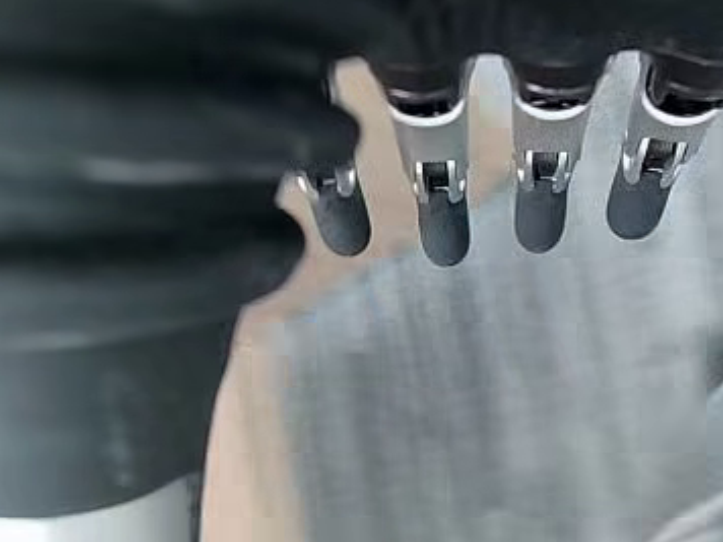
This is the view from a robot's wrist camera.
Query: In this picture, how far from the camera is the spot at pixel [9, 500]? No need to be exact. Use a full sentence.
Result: The spot at pixel [9, 500] is at a depth of 58 millimeters.
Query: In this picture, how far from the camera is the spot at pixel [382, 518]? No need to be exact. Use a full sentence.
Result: The spot at pixel [382, 518] is at a depth of 732 millimeters.
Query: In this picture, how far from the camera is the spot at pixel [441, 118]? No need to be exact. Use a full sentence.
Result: The spot at pixel [441, 118] is at a depth of 135 millimeters.
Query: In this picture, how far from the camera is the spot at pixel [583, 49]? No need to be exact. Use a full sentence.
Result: The spot at pixel [583, 49] is at a depth of 89 millimeters.
